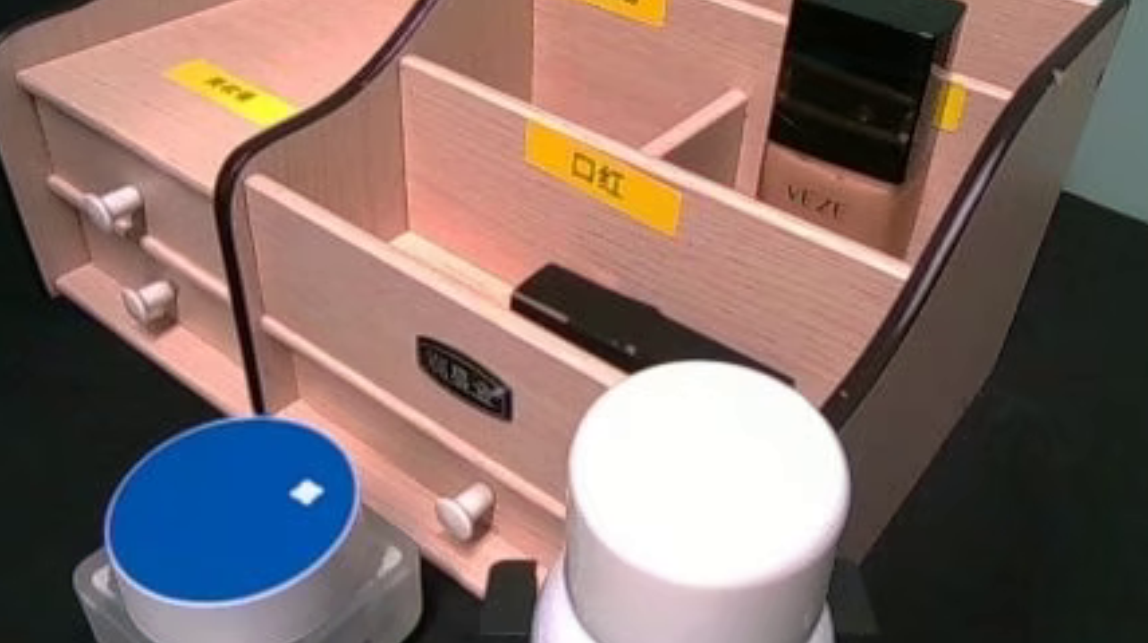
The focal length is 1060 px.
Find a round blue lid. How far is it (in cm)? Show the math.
Position in the image: (234, 507)
Opposite edges: (105, 544), (353, 476)
Span in the image = √((353 − 105)² + (544 − 476)²) = 257 px
True span ≈ 5.2 cm
Depth = focal length × true span ÷ span in the image = 1060 × 5.2 ÷ 257 = 21.4 cm
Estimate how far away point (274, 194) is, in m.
0.269
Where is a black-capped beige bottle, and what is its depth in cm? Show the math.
Position in the image: (865, 38)
Opposite edges: (779, 89), (920, 123)
Span in the image = √((920 − 779)² + (123 − 89)²) = 145 px
True span ≈ 3.5 cm
Depth = focal length × true span ÷ span in the image = 1060 × 3.5 ÷ 145 = 25.6 cm
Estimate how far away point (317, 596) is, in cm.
22.3
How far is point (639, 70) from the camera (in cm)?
32.8
